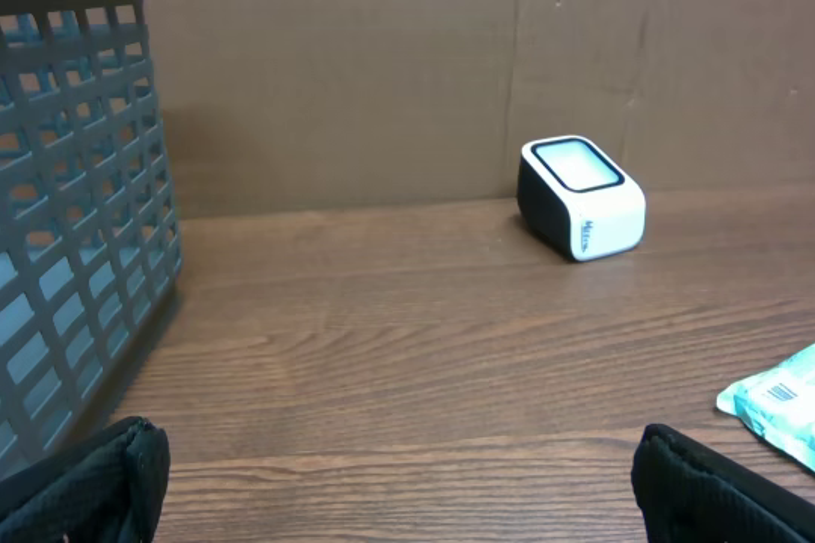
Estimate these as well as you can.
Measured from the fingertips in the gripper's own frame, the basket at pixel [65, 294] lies 6.9 inches to the left, 2.1 inches down and 6.2 inches forward.
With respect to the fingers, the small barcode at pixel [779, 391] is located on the right.
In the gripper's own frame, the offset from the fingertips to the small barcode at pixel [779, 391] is 9.3 inches to the right, 4.8 inches down and 6.4 inches forward.
